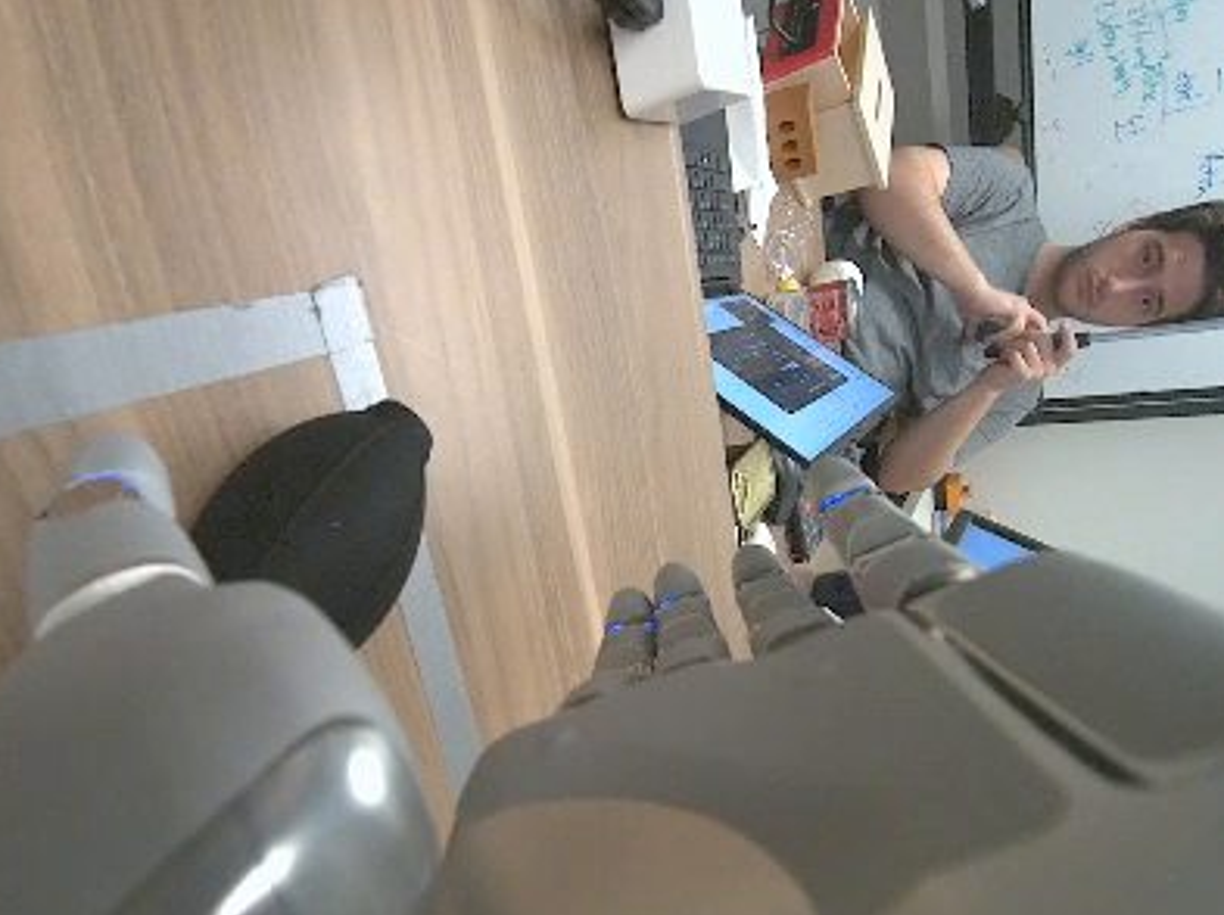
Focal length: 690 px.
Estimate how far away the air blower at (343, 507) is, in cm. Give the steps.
Physical size ≈ 4.7 cm
Edges: (245, 460), (418, 544)
Size in pixels = √((418 − 245)² + (544 − 460)²) = 192 px
Depth = focal length × physical size ÷ size in pixels = 690 × 4.7 ÷ 192 = 16.9 cm
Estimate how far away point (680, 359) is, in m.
0.409
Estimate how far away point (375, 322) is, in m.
0.235
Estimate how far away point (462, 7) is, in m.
0.270
